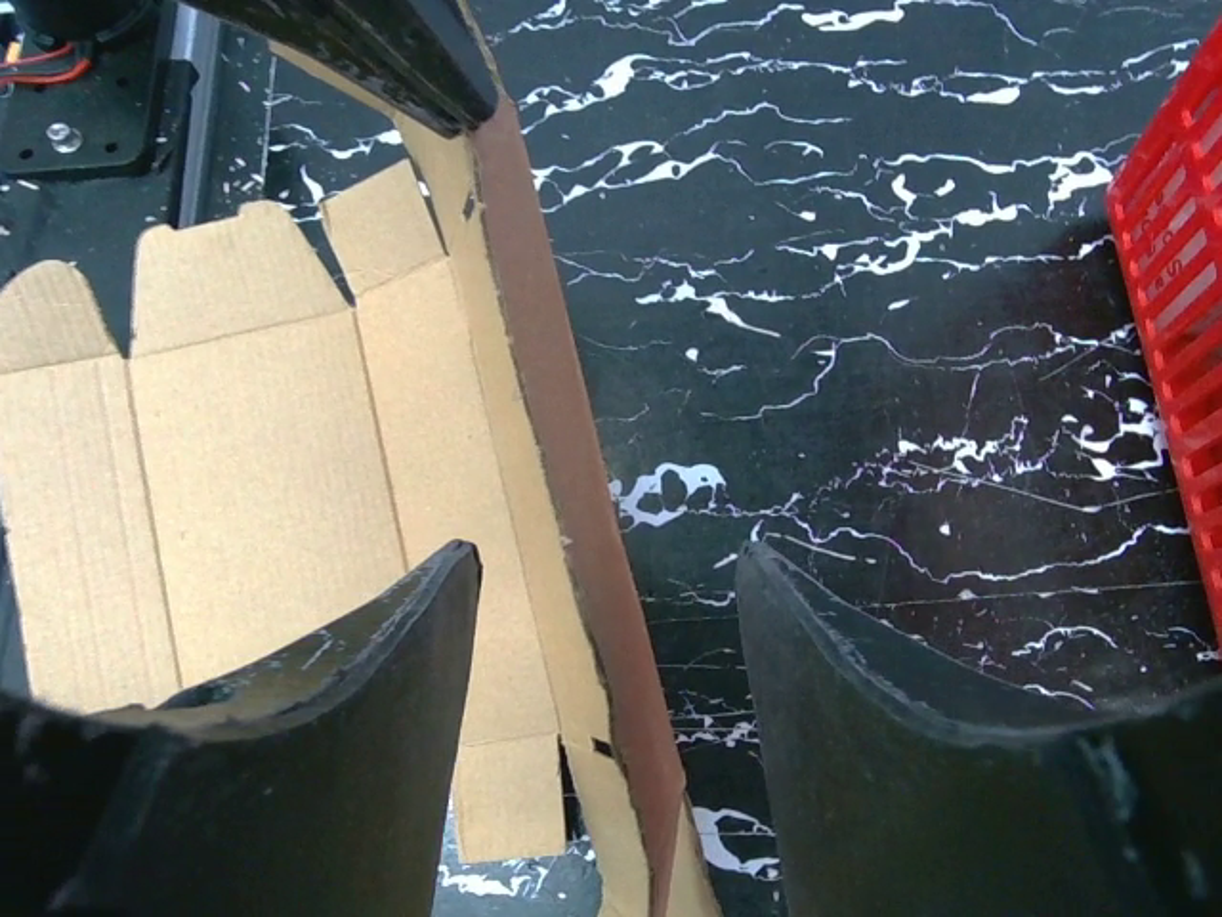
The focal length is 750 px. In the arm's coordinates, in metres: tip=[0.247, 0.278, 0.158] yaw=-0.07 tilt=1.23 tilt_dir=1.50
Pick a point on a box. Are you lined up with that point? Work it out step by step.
Box: at (218, 486)
Where the gripper would land, going straight down: (611, 652)
Offset right in the image ≈ -0.158 m
Offset up in the image ≈ 0.065 m
Image right, in the arm's axes = (cos(yaw), sin(yaw)) = (cos(-0.07), sin(-0.07)) = (0.998, -0.070)
Image up, in the arm's axes = (-sin(yaw), cos(yaw)) = (0.070, 0.998)
Move = offset right × image right + offset up × image up = -0.158 × (0.998, -0.070) + 0.065 × (0.070, 0.998) = (-0.153, 0.076) m
Goal = tip + move = (0.247, 0.278) + (-0.153, 0.076) = (0.094, 0.354) m
Length of the move = √((-0.153)² + 0.076²) = 0.171 m
Lined up (within 0.02 m)? 0.171 ≥ 0.02, so no
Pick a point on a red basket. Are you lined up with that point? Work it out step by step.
Red basket: at (1165, 201)
Where the gripper would land, going straight down: (611, 652)
Offset right in the image ≈ 0.219 m
Offset up in the image ≈ 0.166 m
Image right, in the arm's axes = (cos(yaw), sin(yaw)) = (cos(-0.07), sin(-0.07)) = (0.998, -0.070)
Image up, in the arm's axes = (-sin(yaw), cos(yaw)) = (0.070, 0.998)
Move = offset right × image right + offset up × image up = 0.219 × (0.998, -0.070) + 0.166 × (0.070, 0.998) = (0.230, 0.150) m
Goal = tip + move = (0.247, 0.278) + (0.230, 0.150) = (0.477, 0.428) m
Length of the move = √(0.230² + 0.150²) = 0.275 m
Lined up (within 0.02 m)? 0.275 ≥ 0.02, so no
